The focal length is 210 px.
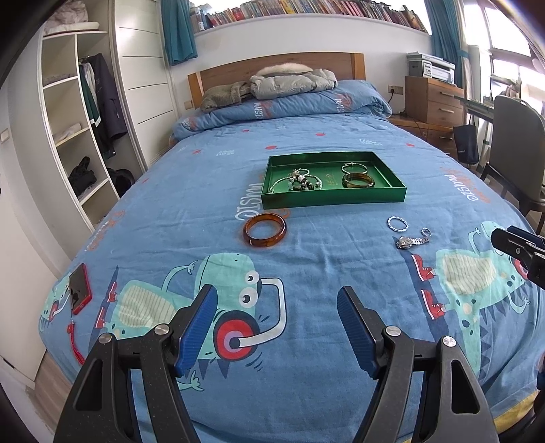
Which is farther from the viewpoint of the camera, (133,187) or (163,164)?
(163,164)

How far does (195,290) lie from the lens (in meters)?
0.298

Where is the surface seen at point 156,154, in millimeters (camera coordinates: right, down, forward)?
(-973, -627, 1401)

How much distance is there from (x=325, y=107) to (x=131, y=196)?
124.3 centimetres

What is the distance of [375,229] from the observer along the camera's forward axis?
33.3 centimetres

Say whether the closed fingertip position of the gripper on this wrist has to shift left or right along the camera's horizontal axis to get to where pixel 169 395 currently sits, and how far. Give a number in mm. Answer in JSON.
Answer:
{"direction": "left", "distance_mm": 32}

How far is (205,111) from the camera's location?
48.16 inches

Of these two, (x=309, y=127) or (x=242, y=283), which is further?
(x=309, y=127)

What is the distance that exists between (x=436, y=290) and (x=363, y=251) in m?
0.132

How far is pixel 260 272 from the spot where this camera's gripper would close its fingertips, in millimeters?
181

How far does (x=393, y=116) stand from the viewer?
1.426 metres

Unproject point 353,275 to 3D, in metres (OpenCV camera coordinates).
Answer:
(0.108, 0.061, 0.278)

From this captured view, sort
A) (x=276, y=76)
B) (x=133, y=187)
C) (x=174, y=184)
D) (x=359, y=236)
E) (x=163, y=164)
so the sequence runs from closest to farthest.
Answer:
(x=359, y=236) < (x=174, y=184) < (x=133, y=187) < (x=163, y=164) < (x=276, y=76)

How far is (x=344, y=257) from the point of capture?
0.303 meters

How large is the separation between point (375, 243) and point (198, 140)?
1129 mm

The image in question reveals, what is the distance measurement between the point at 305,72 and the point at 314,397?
1713 millimetres

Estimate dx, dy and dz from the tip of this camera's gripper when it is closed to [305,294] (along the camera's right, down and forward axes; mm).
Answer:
(38, 49, 141)

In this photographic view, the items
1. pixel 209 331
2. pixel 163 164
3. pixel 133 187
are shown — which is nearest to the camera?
pixel 209 331

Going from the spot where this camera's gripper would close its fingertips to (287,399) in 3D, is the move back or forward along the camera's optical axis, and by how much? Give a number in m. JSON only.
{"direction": "forward", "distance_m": 0.043}

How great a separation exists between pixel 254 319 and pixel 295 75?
61.41 inches

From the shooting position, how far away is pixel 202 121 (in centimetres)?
124.3

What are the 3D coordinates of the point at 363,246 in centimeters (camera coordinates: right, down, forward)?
(13.6, 2.3, 31.0)

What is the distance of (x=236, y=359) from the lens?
214mm

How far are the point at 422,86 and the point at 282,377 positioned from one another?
82.59 inches

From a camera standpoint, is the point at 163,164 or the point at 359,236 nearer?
the point at 359,236

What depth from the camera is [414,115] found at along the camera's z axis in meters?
1.413

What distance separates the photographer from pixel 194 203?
0.489 meters
